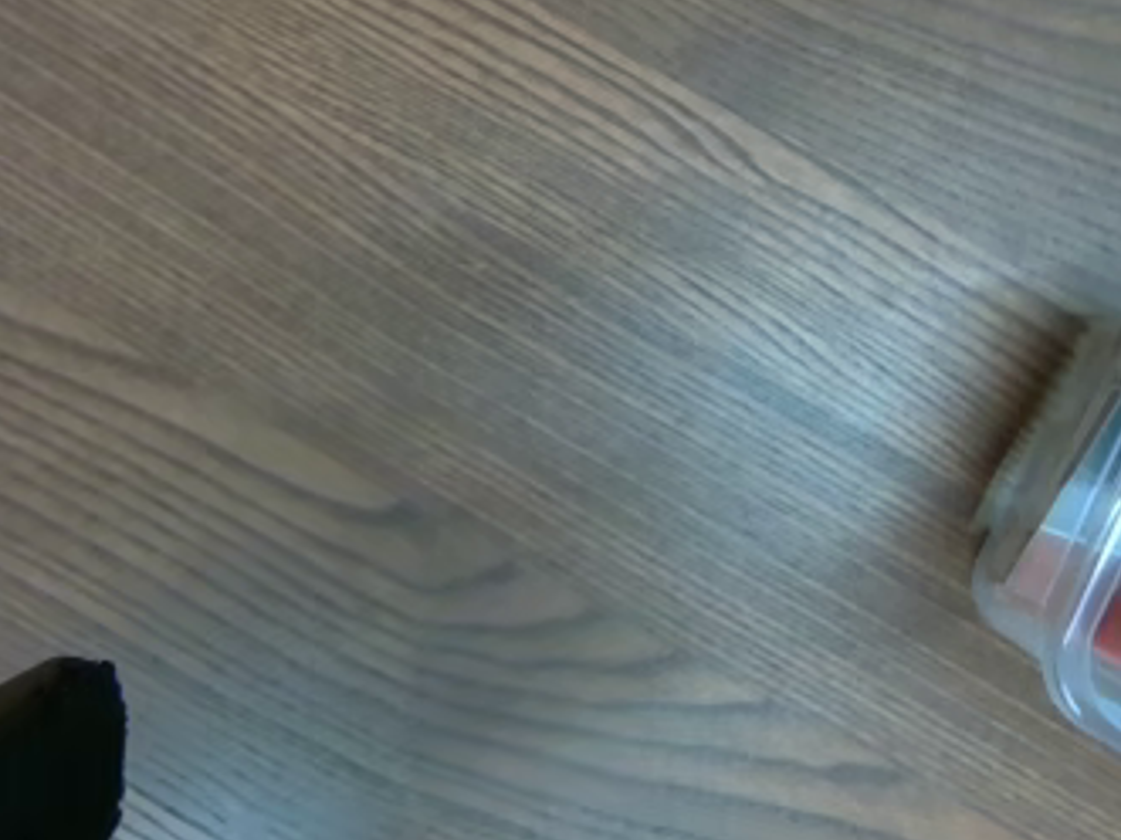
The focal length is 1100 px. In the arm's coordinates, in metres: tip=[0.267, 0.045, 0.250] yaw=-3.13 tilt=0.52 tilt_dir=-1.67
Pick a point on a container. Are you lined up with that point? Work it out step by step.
Container: at (1088, 516)
Where the gripper would land: (587, 491)
Offset right in the picture: about 0.126 m
Offset up in the picture: about 0.001 m
Picture right, in the arm's axes = (cos(yaw), sin(yaw)) = (cos(-3.13), sin(-3.13)) = (-1.000, -0.012)
Picture up, in the arm's axes = (-sin(yaw), cos(yaw)) = (0.012, -1.000)
Move = offset right * picture right + offset up * picture up = 0.126 * (-1.000, -0.012) + 0.001 * (0.012, -1.000) = (-0.126, -0.003) m
Goal = tip + move = (0.267, 0.045) + (-0.126, -0.003) = (0.141, 0.042) m
Distance to move = sqrt((-0.126)^2 + (-0.003)^2) = 0.126 m
Lined up (within 0.02 m)? 0.126 >= 0.02, so no
